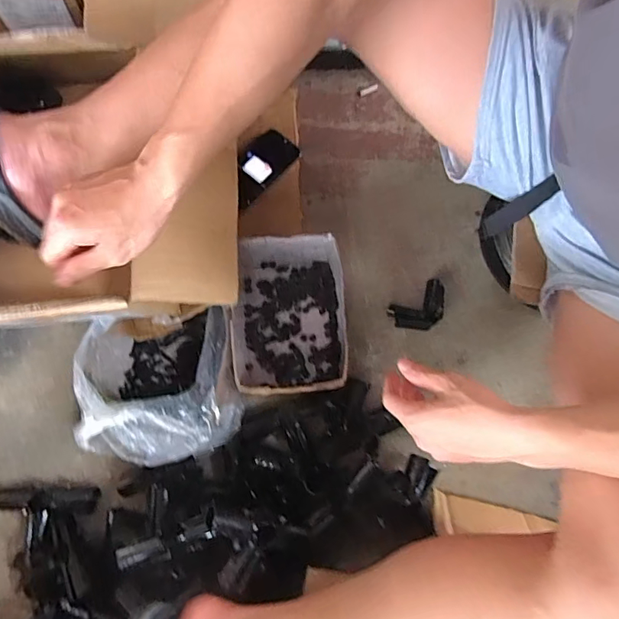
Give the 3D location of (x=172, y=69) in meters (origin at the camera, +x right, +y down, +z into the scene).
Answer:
(-0.141, -0.248, 0.491)

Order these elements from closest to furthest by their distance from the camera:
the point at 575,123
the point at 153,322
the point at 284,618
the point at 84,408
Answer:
the point at 575,123
the point at 284,618
the point at 84,408
the point at 153,322

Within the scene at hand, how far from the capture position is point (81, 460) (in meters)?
0.666

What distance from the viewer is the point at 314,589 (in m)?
0.482

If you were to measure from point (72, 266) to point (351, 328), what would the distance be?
0.397 meters

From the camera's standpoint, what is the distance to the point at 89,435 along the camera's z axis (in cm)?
55.5

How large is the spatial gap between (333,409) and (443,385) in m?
0.230

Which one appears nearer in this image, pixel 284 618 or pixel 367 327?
pixel 284 618

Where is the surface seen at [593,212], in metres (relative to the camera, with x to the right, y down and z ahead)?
(0.250, -0.085, 0.419)

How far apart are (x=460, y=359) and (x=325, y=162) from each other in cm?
37.5

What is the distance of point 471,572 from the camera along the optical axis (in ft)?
1.408

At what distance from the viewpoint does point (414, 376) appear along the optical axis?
0.492 m

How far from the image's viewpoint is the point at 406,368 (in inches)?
19.72

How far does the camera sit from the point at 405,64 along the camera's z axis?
0.521m

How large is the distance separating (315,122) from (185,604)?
700 millimetres

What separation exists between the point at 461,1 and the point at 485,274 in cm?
38.8

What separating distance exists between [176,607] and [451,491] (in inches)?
15.09

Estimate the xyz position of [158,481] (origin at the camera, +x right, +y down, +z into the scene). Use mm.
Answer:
(-191, 217, 603)

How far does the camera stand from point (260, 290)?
2.367ft

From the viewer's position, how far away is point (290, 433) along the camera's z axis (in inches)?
25.25

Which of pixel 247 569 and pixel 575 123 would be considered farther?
pixel 247 569

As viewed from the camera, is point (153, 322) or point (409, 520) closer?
point (409, 520)

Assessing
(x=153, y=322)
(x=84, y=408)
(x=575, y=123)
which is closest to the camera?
(x=575, y=123)
